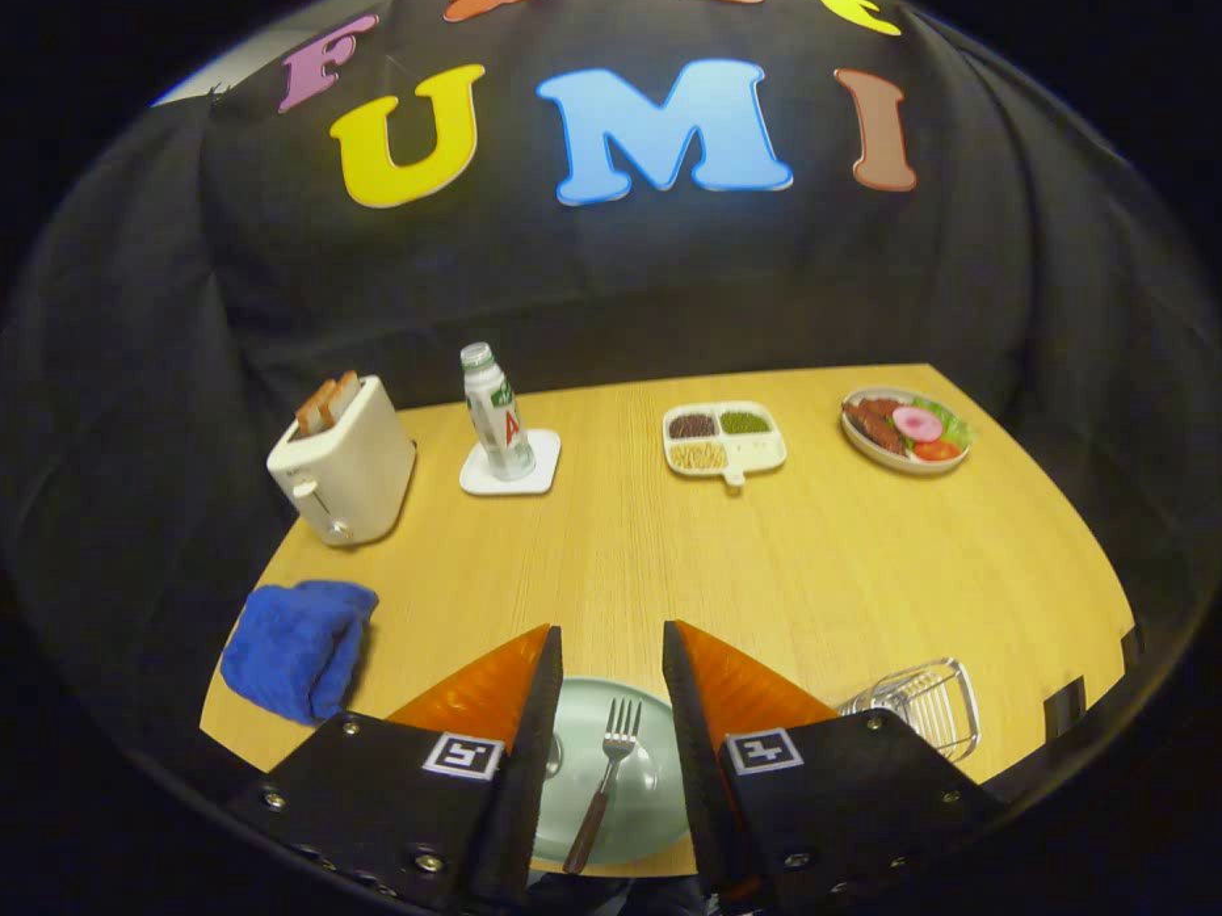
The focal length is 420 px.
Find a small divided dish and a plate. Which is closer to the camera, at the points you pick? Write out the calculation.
Small divided dish: pixel (706, 452), depth ≈ 50.9 cm
Plate: pixel (923, 467), depth ≈ 41.9 cm
Depths: 41.9 < 50.9
Closer: plate
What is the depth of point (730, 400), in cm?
60.9
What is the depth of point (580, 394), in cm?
66.7
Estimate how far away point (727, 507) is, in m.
0.444
